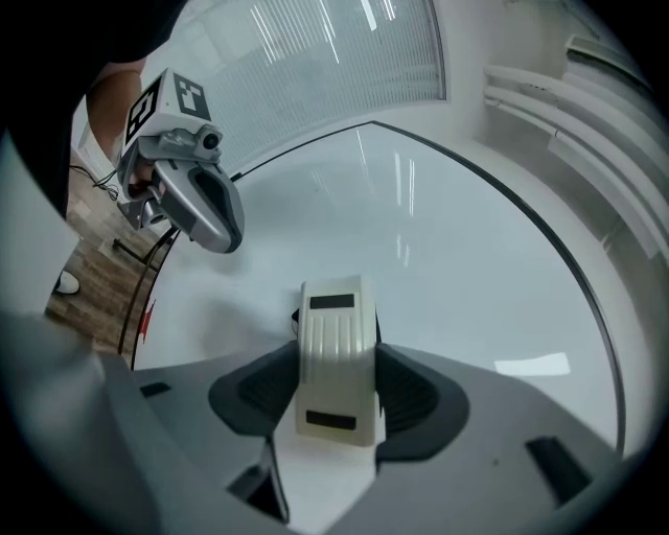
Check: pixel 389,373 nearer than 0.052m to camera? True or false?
False
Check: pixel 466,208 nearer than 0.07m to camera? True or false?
False
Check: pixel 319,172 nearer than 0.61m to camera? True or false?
True
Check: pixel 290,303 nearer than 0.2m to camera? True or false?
True
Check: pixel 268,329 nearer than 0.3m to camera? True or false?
True
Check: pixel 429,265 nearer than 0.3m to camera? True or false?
True
